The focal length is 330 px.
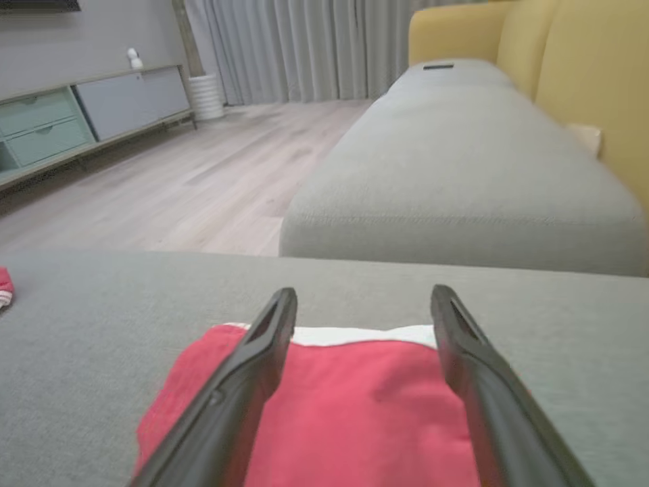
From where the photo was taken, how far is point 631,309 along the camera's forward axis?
21.9 cm

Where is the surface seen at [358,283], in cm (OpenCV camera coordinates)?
(3.0, 3.6, 29.3)

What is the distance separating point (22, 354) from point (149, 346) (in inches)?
4.19

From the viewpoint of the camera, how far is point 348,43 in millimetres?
3295

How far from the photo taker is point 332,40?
3.33 metres

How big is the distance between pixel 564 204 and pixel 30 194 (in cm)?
254.1

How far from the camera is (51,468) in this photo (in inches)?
6.97

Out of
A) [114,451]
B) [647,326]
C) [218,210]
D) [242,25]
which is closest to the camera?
[114,451]

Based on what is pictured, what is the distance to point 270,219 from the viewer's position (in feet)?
4.28

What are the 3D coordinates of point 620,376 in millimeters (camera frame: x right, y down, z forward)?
(173, 77, 169)

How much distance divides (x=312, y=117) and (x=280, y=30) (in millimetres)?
1193

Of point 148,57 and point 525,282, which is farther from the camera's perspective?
point 148,57

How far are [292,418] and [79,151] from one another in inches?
96.34

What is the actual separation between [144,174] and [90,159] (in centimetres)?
82.8

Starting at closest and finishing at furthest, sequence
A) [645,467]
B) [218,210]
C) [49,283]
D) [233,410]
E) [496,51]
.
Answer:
[233,410] → [645,467] → [49,283] → [218,210] → [496,51]

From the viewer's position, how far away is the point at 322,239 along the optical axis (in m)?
0.52

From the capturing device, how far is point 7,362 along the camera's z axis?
0.26 meters

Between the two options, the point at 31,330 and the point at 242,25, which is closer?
the point at 31,330

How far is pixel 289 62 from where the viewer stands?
11.659ft

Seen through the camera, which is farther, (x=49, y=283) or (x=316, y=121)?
(x=316, y=121)

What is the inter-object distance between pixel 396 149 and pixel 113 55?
289.4cm

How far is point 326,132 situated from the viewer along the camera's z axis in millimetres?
2403

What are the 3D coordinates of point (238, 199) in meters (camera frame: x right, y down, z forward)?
(-0.368, -0.189, 1.517)
